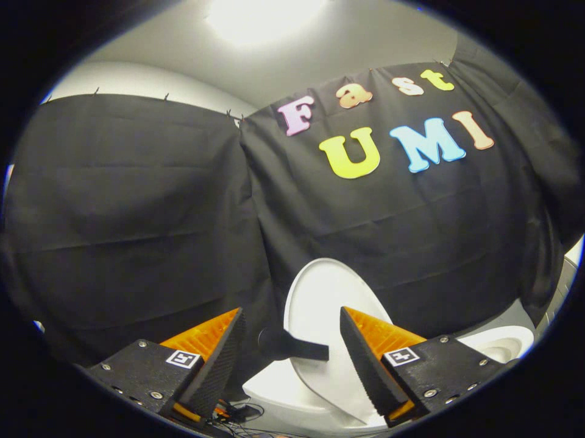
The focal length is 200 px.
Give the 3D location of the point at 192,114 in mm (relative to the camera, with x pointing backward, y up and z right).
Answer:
(-1111, 864, -716)

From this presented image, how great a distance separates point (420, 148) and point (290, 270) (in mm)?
1124

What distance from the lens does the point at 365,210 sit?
3.417 ft

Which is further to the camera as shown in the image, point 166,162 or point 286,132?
point 286,132

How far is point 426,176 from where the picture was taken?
889mm

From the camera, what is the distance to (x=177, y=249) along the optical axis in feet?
2.53

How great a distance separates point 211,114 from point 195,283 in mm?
1394

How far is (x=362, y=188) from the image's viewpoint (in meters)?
1.06

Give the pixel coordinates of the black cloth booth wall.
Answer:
(144, 213)

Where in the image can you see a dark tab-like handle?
(295, 348)

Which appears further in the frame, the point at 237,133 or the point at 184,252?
the point at 237,133

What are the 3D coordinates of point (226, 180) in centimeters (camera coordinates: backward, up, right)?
(-118.4, 28.0, -40.9)

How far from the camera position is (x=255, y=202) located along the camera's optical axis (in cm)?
130.0

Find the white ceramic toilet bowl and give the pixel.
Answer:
(501, 344)

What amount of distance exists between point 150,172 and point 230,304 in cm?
83.6

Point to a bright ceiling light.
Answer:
(260, 18)

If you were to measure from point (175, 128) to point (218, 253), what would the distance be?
918 millimetres

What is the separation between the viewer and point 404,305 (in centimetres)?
88.5

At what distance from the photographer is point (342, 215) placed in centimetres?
109.6

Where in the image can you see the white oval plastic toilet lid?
[327,304]

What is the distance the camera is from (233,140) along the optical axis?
54.34 inches

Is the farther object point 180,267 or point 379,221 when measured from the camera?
point 379,221
